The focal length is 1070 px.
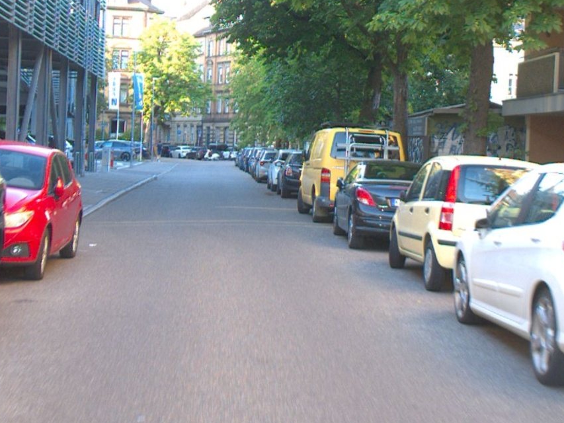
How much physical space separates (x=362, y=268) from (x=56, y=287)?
4.50 metres

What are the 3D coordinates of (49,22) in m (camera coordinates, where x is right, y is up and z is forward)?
(-7.84, 6.06, 35.59)

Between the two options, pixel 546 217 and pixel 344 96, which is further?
pixel 344 96

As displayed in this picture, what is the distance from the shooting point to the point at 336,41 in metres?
39.4

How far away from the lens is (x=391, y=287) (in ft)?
40.2

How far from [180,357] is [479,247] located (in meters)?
3.19

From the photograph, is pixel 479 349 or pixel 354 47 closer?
pixel 479 349

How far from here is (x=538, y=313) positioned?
782cm

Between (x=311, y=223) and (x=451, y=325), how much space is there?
12.0 m

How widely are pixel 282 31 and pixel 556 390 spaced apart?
36.7m

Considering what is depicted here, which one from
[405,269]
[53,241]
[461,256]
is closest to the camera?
[461,256]

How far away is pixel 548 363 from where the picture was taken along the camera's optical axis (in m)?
7.41

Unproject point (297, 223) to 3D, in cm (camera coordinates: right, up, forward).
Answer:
(30, -22, 2153)

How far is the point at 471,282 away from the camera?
988 cm

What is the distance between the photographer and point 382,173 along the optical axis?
17.7 m

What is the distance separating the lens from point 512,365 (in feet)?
26.0

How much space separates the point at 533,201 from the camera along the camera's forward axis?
8.46 metres

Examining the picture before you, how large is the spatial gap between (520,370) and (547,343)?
0.93ft

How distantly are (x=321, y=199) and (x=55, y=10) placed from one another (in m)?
16.9

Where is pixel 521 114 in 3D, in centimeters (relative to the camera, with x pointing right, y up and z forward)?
(759, 293, 3394)

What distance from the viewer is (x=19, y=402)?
636 centimetres

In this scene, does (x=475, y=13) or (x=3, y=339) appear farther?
(x=475, y=13)

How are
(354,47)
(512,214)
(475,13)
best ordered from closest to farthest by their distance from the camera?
(512,214) < (475,13) < (354,47)
